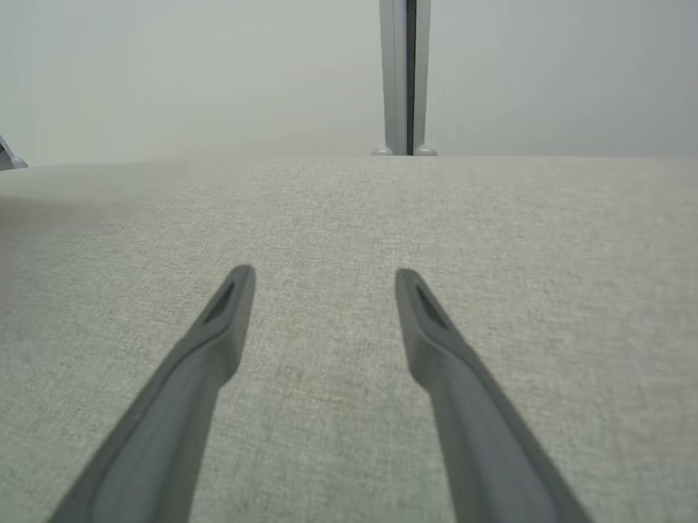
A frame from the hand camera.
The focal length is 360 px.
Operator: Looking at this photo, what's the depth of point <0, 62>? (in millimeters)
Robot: 665 millimeters
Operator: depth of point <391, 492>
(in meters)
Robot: 0.114 meters
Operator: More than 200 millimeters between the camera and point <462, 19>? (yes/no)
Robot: yes
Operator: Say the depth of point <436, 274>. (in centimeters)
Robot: 18.7 centimeters
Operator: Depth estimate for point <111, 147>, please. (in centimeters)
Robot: 74.6 centimeters
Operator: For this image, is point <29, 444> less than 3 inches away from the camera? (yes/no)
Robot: no
